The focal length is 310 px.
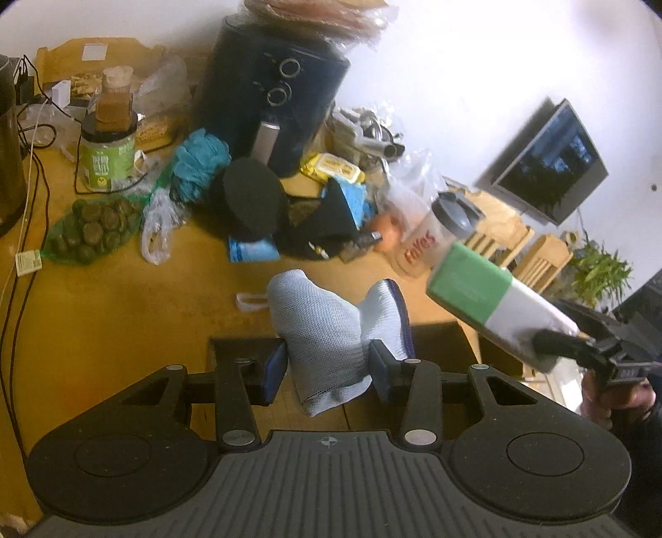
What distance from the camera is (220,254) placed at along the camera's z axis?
1.387 feet

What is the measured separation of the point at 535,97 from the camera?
2.803 feet

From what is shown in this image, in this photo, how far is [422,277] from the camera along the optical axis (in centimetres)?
60.9

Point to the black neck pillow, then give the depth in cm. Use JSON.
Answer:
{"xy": [248, 203], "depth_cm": 39.3}

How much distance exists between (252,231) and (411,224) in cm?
32.5

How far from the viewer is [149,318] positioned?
323 millimetres

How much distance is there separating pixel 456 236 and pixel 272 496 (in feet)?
1.633

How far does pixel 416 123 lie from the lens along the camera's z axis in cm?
93.0

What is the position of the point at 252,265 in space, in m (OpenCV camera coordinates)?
(-0.111, -0.013, 0.439)

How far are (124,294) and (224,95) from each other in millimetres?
327

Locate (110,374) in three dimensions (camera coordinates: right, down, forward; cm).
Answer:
(-23.9, 11.0, 26.2)

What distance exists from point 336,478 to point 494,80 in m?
1.184

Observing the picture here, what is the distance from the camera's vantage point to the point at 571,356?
0.554ft

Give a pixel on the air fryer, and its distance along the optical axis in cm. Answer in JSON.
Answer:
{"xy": [269, 95], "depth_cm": 40.2}

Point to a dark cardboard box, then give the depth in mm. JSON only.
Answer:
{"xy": [447, 344], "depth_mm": 308}

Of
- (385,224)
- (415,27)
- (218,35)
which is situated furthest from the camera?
(415,27)

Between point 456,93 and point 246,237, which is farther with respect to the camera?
point 456,93

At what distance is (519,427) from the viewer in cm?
5.1

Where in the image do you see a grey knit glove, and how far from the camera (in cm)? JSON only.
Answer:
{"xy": [327, 335], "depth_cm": 13.2}

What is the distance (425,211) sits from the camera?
59.1 centimetres

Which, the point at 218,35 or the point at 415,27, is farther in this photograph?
the point at 415,27
